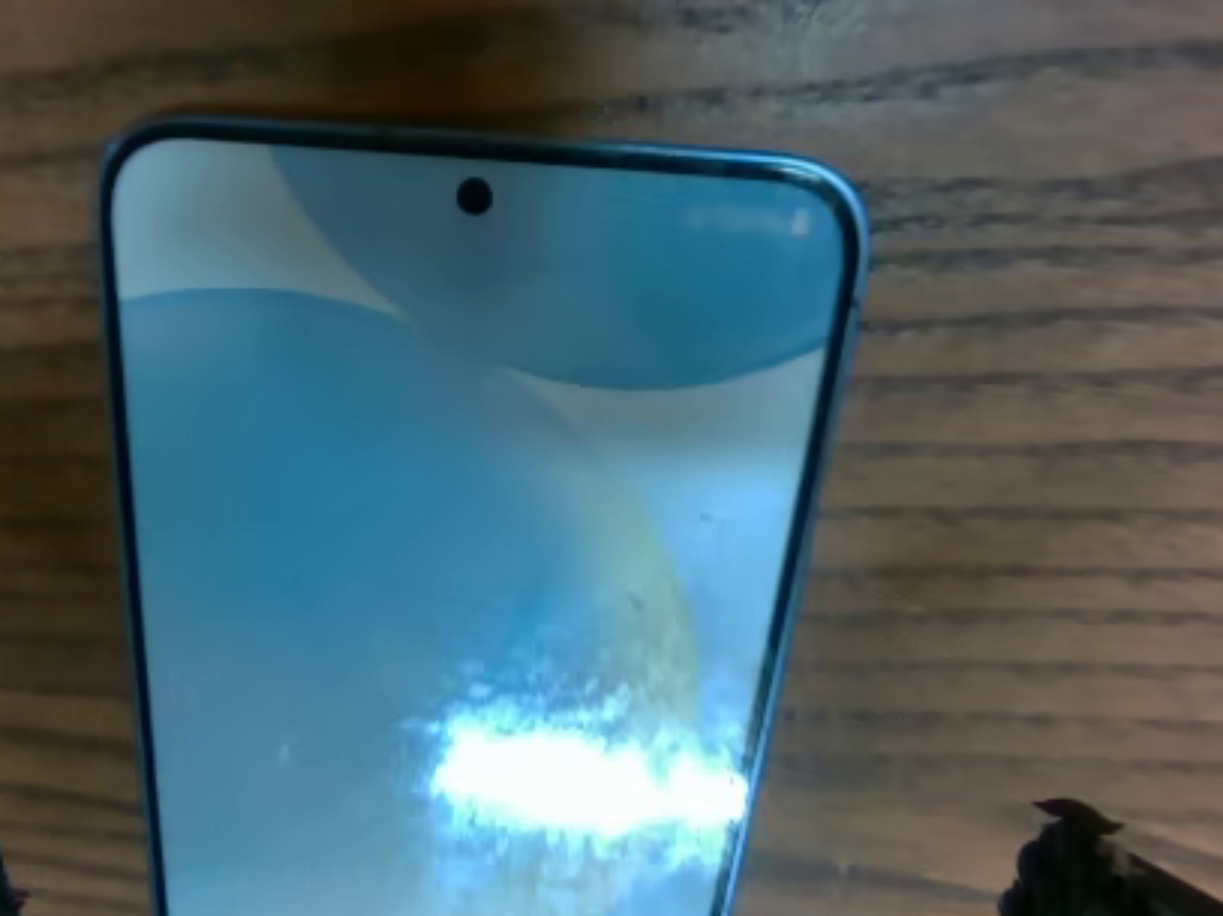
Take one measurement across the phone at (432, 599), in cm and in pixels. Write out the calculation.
Real size ≈ 8.0 cm
Opposite edges: (130, 599), (794, 599)
Size in pixels = 794 − 130 = 664 px
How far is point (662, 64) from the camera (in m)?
0.10
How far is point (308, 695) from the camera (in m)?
0.12
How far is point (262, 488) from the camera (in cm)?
11.2
